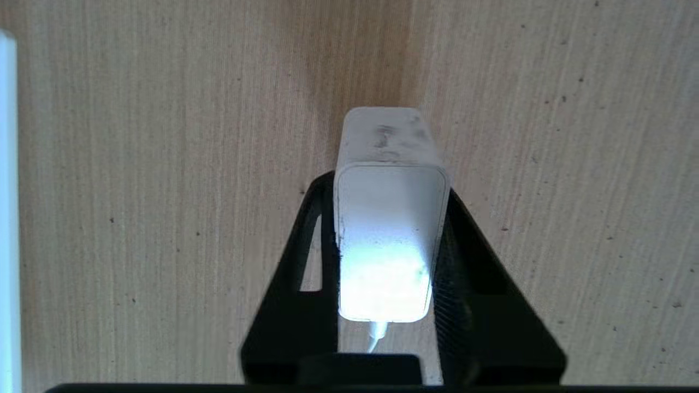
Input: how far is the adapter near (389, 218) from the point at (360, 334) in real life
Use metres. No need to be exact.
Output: approx. 0.09 m
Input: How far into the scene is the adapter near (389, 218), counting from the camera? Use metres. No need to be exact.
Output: approx. 0.10 m
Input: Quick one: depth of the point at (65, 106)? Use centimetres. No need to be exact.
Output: approx. 16 cm
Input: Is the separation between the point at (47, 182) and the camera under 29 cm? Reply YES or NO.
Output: YES
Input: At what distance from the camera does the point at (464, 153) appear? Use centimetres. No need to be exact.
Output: approx. 16 cm
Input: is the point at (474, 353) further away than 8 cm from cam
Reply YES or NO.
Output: NO
